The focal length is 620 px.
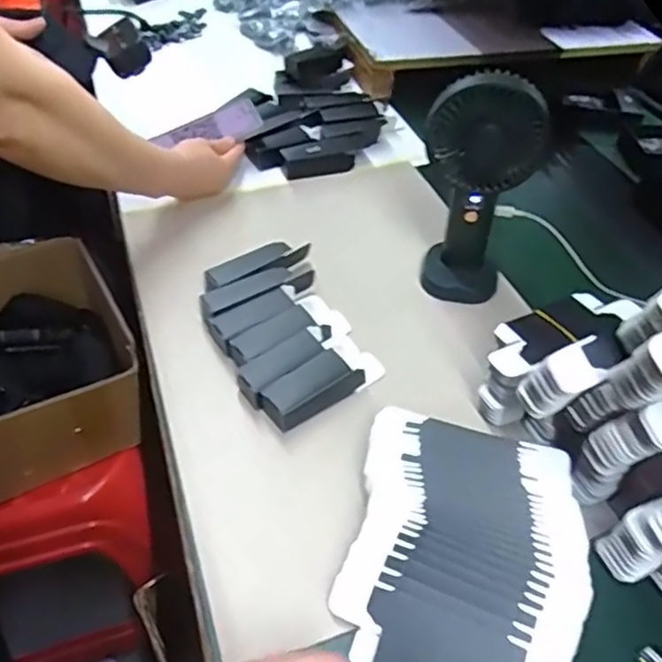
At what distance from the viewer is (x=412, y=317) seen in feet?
2.064

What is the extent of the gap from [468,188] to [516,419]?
0.216 metres

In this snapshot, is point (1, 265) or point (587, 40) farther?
point (587, 40)

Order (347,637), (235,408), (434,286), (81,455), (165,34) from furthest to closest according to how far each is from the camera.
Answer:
1. (165,34)
2. (81,455)
3. (434,286)
4. (235,408)
5. (347,637)

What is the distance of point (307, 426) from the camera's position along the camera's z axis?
52.1 centimetres

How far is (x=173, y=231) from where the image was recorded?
2.271 feet

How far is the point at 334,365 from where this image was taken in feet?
1.753

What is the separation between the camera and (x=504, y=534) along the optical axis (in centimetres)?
42.8

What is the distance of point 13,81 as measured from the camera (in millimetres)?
424

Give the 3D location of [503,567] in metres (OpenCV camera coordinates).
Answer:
(0.115, 0.158, 0.415)

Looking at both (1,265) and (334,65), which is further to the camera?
(334,65)

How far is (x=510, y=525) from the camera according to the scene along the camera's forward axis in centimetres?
43.2

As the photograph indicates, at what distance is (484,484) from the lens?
1.488 ft

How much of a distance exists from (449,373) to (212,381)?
215mm

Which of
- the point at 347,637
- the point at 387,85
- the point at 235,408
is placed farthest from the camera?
the point at 387,85

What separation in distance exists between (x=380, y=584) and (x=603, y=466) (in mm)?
178

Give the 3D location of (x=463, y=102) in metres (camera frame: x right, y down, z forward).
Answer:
(0.113, -0.195, 0.532)

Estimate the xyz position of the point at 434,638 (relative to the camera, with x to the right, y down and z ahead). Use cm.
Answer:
(6.6, 19.7, 39.8)

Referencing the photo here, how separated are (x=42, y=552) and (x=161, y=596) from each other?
0.157m

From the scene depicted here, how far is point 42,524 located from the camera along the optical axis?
2.441 ft

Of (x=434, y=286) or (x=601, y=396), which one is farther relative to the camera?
(x=434, y=286)

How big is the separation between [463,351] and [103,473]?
46.8 cm

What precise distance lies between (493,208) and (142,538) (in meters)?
0.585
